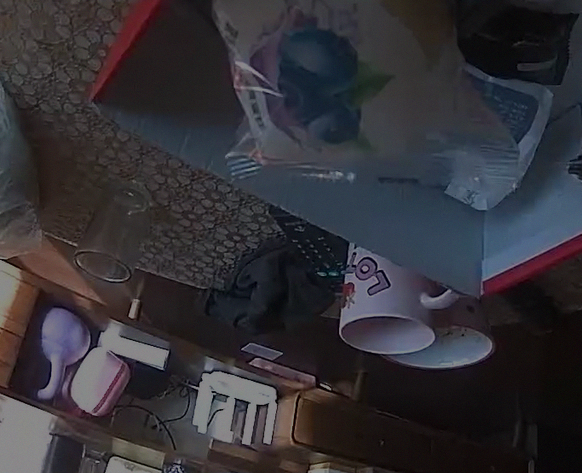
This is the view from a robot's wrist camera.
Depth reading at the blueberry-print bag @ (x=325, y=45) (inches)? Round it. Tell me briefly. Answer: Somewhere near 4 inches.
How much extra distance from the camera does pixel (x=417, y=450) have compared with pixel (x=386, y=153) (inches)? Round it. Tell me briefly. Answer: 78 inches farther.
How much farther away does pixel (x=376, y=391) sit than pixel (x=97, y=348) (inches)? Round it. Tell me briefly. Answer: About 22 inches.
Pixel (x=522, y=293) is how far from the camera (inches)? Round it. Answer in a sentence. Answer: It's roughly 23 inches from the lens.
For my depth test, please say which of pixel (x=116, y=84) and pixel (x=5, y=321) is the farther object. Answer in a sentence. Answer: The more distant is pixel (x=5, y=321).
